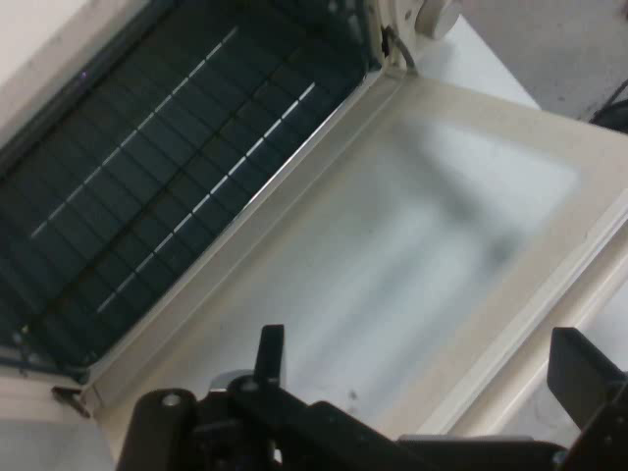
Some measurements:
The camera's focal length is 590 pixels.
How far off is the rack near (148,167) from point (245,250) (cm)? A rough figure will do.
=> Roughly 13cm
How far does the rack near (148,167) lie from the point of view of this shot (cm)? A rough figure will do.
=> Roughly 58cm
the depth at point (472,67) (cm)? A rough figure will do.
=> Roughly 57cm
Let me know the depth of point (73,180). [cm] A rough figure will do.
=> Roughly 59cm
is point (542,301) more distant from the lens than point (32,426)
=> No
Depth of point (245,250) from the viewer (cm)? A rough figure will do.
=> Roughly 54cm
